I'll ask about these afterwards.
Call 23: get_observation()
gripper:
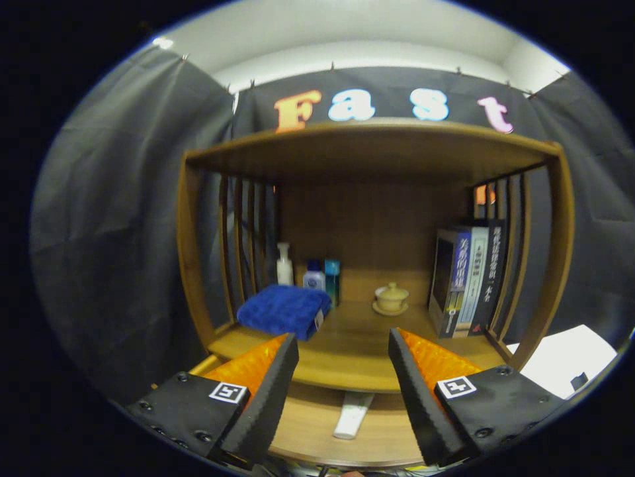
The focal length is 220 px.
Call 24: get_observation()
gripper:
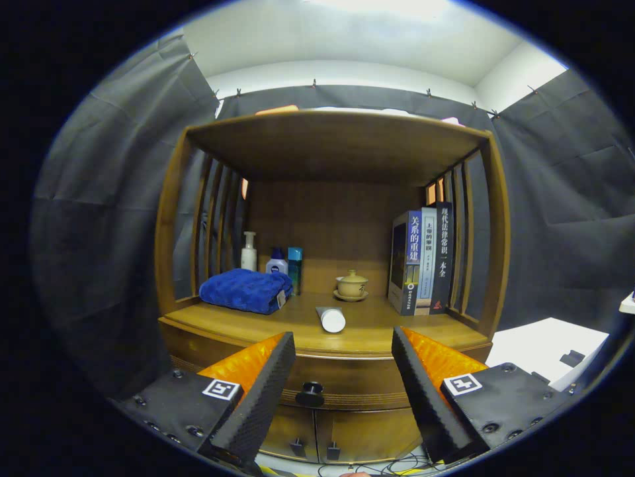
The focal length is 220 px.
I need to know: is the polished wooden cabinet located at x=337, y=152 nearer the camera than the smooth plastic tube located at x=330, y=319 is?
No

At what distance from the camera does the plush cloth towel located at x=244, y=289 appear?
15.7 inches

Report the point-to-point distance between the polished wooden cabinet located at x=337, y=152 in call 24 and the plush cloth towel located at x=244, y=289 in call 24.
14.8 inches

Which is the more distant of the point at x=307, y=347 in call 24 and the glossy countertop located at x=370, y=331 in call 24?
The glossy countertop located at x=370, y=331 in call 24

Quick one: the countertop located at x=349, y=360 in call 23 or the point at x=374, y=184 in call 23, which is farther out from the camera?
The point at x=374, y=184 in call 23

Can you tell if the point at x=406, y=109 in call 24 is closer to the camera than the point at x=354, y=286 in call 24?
No

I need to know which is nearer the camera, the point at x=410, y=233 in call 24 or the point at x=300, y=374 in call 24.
The point at x=300, y=374 in call 24

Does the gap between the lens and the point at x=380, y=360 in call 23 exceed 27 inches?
No

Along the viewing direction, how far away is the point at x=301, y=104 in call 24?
44.8 inches

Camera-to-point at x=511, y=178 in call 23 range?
10.3 inches

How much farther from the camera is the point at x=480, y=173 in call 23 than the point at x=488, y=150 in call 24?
2.5 inches

